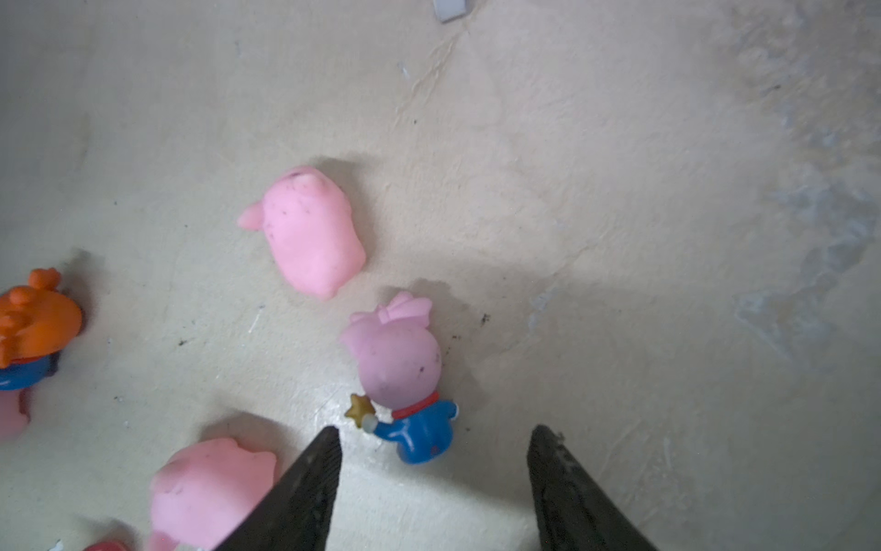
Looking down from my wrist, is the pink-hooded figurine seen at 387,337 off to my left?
yes
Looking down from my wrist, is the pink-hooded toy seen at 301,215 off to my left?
yes
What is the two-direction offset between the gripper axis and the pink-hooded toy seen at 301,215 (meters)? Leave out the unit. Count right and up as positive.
-0.04, 0.06
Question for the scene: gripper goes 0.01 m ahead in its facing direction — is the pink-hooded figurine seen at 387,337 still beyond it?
yes
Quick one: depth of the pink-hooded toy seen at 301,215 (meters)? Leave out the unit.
0.10
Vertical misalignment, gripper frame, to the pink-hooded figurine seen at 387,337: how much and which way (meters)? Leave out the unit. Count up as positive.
0.02
